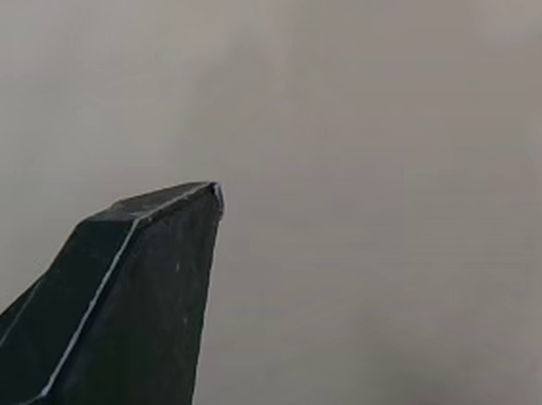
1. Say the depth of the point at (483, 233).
6.7in
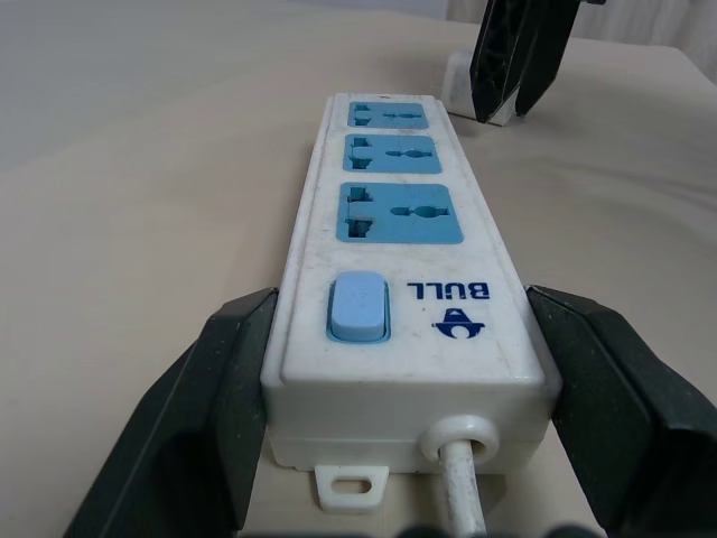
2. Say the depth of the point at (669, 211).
8.1in
